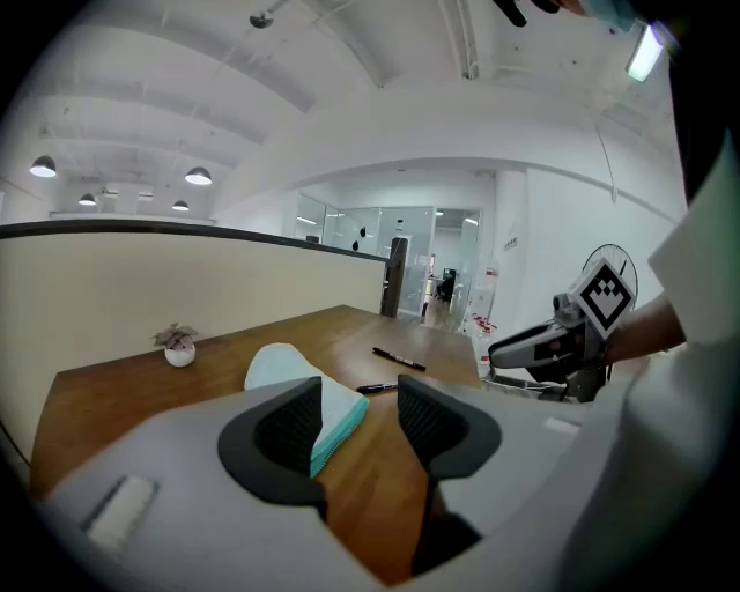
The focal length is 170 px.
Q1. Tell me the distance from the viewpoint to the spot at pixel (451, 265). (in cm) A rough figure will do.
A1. Around 374cm

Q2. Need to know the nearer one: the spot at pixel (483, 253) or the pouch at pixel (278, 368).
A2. The pouch at pixel (278, 368)

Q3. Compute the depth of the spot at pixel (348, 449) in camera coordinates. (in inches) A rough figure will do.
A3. Around 7in

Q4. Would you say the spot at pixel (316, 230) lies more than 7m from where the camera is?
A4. No

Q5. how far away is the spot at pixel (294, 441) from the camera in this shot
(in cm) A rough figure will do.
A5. Around 6cm

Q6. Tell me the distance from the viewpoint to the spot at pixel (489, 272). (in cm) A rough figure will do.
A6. Around 228cm

